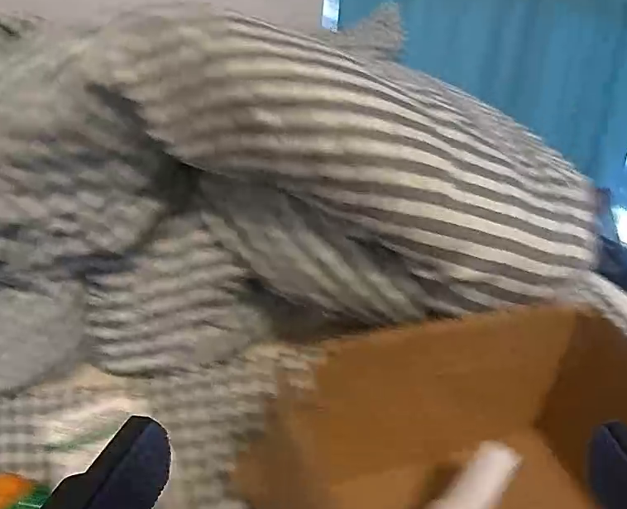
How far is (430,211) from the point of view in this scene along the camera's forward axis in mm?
335

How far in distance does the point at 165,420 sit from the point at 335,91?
31.7cm

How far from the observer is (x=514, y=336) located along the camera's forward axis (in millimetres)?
349

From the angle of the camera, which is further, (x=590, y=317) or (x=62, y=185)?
(x=62, y=185)

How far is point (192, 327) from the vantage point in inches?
18.89

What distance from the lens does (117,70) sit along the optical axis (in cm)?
33.0

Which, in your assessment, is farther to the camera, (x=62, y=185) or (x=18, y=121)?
(x=62, y=185)

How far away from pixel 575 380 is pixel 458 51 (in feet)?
4.532

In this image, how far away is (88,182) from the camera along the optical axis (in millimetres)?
401

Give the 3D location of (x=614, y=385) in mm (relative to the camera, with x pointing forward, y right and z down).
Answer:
(330, 226, 99)

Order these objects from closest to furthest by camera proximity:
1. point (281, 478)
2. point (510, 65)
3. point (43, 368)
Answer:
point (281, 478), point (43, 368), point (510, 65)

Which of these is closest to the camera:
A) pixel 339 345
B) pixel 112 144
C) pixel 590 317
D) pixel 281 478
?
pixel 281 478

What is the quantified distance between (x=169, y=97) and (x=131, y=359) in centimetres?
26.3

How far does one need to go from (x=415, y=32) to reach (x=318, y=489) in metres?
1.451

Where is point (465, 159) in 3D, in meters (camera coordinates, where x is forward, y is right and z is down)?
(0.359, 0.110, -0.071)

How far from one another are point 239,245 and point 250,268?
0.071 feet

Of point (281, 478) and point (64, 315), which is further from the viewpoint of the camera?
point (64, 315)

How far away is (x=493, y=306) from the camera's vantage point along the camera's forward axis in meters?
0.360

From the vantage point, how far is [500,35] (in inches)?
59.62

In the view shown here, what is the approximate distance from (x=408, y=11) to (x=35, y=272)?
130.2 cm

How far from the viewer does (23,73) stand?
332 mm

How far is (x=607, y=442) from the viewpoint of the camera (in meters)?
0.089

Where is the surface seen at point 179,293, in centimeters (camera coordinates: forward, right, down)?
(47.0, -12.6, 3.6)
